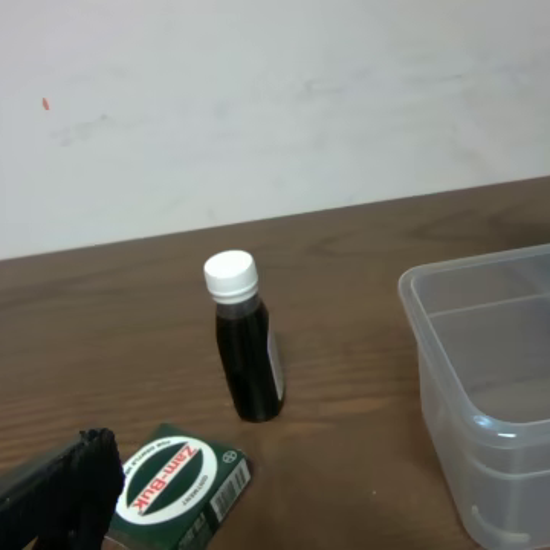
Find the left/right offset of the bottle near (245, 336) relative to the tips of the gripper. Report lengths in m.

0.059 metres to the left, roughly.

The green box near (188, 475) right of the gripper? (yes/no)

no

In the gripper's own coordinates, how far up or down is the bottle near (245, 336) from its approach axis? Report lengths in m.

The gripper should go 0.092 metres down.

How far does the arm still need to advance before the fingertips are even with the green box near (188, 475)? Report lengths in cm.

It's 12.2 centimetres.

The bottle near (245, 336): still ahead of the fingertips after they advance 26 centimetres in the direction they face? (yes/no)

no

